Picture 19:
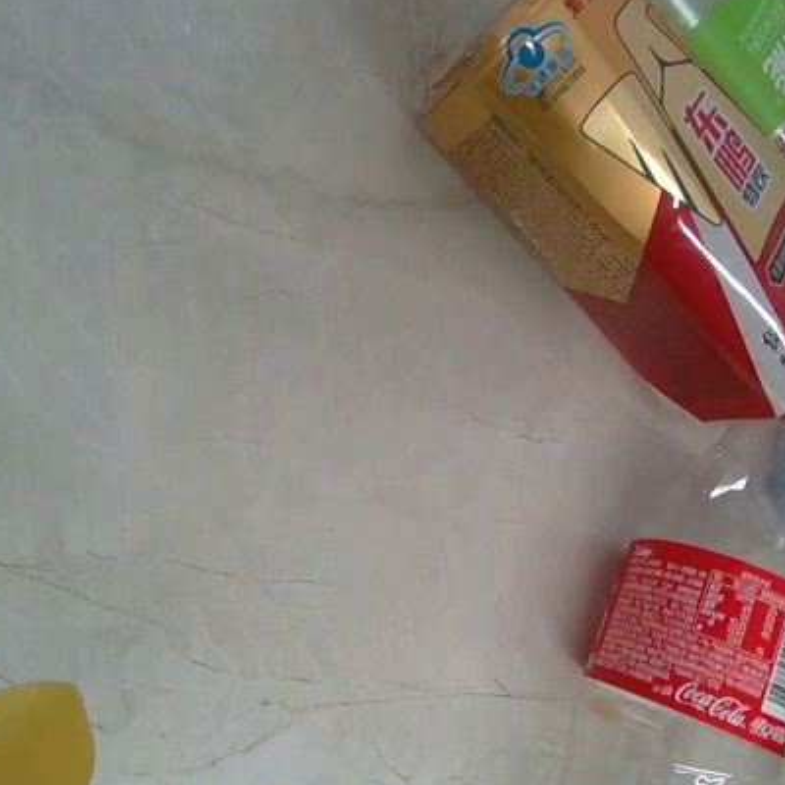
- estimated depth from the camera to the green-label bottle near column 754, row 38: 22cm
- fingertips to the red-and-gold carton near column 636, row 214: Right by 4cm, up by 4cm and forward by 14cm
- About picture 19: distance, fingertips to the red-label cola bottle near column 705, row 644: 14cm
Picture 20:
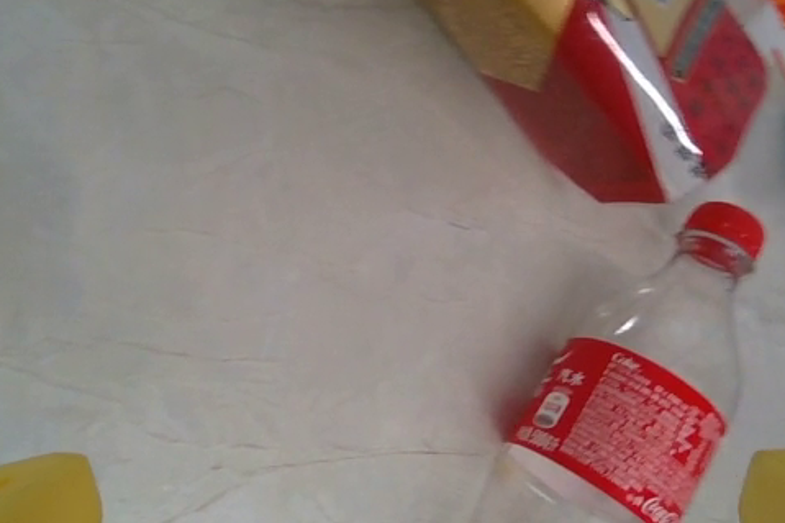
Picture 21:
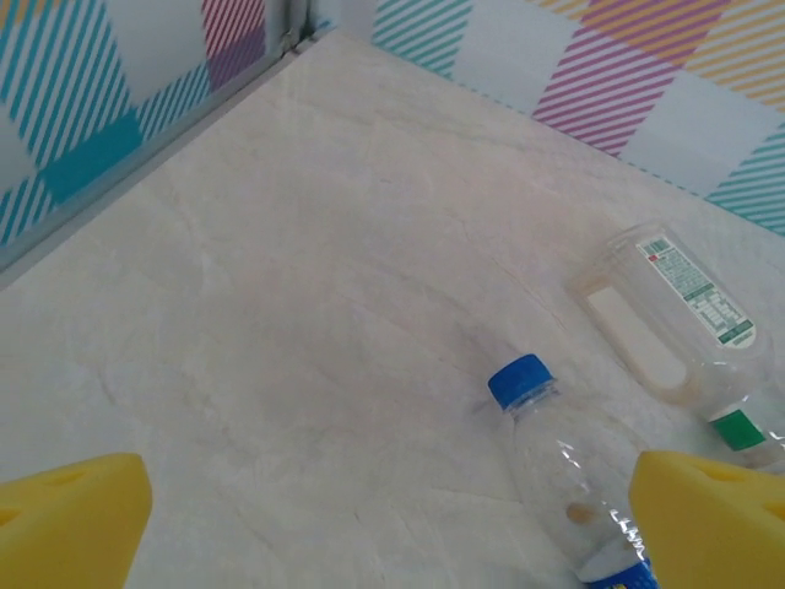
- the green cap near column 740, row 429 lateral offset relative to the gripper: Right by 19cm
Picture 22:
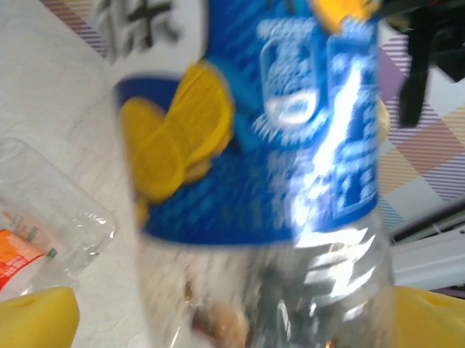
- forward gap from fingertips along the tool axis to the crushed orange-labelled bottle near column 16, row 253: 14cm
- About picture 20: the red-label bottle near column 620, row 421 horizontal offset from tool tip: Right by 6cm
